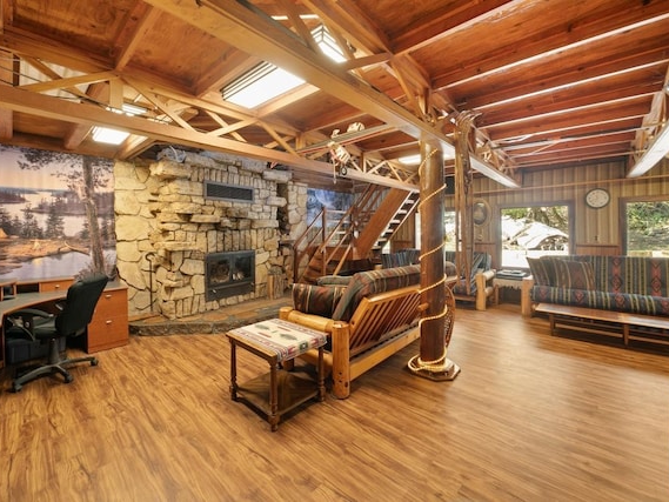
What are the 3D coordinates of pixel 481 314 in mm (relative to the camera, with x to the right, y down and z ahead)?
(2722, 1176, 5455)

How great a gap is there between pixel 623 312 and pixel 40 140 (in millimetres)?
8300

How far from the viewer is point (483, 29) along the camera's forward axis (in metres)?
2.15

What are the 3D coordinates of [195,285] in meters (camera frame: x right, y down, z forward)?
(-2.29, 0.57, 5.02)

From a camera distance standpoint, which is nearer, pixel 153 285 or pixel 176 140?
pixel 176 140

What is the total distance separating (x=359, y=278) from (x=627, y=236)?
6274mm

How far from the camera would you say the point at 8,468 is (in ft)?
6.39

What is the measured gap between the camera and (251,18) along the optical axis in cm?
129

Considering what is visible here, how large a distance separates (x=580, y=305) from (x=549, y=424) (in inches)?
119

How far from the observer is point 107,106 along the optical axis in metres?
2.58

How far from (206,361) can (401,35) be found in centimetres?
374

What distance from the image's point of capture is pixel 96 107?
8.21 ft

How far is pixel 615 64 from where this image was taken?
2471mm

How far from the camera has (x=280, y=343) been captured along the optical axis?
94.7 inches

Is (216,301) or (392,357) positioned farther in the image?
(216,301)

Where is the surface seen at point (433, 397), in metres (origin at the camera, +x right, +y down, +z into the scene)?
(0.90, 1.33, 2.69)

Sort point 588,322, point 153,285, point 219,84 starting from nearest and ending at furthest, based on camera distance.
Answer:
point 219,84 → point 588,322 → point 153,285

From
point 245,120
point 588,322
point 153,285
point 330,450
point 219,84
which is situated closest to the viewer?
point 330,450

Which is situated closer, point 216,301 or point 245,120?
point 245,120

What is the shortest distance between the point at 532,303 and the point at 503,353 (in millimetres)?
2198

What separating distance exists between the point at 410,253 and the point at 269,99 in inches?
211

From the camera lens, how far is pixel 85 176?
444 centimetres

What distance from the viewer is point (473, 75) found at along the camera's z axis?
8.49 ft
